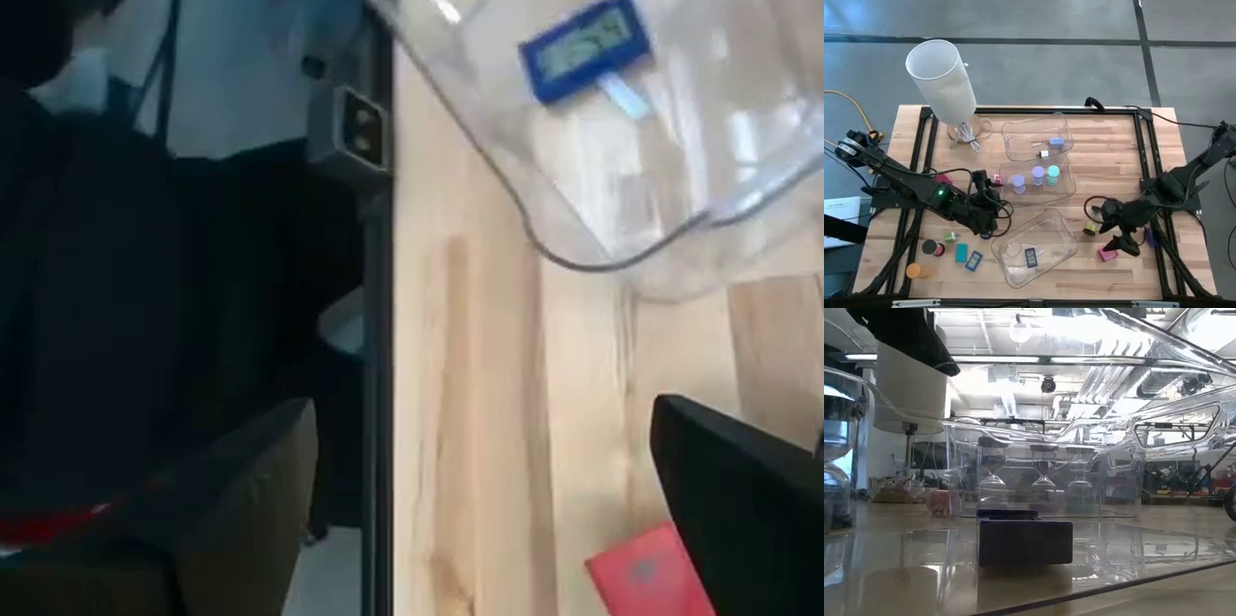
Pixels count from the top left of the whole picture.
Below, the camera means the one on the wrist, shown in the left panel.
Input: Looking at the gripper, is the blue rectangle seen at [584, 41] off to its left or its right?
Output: Right
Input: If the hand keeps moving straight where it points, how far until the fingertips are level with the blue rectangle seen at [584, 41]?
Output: 10.1 in
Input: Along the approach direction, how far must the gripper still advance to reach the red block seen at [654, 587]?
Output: 3.7 in
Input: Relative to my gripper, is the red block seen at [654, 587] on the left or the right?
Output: Right
